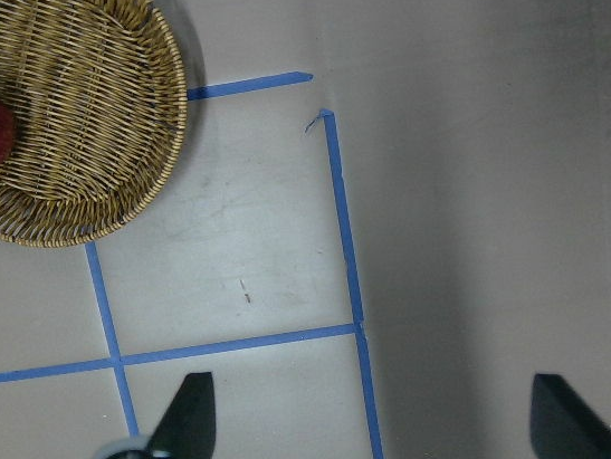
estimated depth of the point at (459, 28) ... 17 in
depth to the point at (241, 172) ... 18 in
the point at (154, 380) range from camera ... 20 in
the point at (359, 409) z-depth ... 20 in
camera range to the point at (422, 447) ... 20 in
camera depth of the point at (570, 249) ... 19 in
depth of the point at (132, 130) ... 18 in
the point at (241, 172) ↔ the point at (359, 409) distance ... 10 in
